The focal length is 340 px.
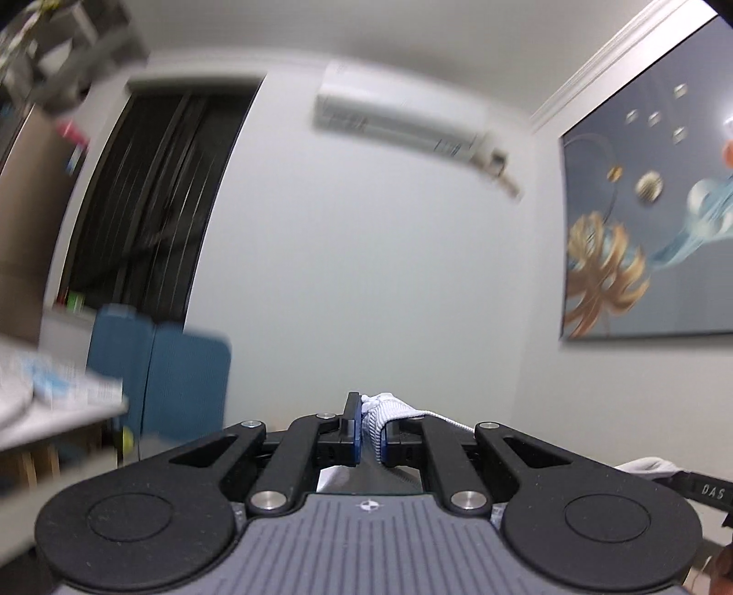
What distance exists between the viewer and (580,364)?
3.625ft

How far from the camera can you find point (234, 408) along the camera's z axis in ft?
4.489

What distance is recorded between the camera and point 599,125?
3.329 feet

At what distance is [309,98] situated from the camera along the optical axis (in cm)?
147.8

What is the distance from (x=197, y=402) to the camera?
1288 millimetres

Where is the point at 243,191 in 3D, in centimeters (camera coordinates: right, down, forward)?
(-57.8, -58.9, 141.7)

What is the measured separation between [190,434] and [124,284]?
842mm

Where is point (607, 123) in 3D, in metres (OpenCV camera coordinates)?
(0.972, -0.805, 0.968)

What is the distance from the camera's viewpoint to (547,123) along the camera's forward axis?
4.699 feet

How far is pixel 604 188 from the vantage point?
1.022 meters

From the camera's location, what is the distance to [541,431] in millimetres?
1254

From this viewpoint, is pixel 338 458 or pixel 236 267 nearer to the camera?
pixel 338 458

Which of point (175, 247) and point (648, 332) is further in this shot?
point (175, 247)

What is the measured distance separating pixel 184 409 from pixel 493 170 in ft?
6.107

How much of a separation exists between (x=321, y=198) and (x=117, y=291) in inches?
45.09

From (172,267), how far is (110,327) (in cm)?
42.1

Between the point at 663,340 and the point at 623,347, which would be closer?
the point at 663,340
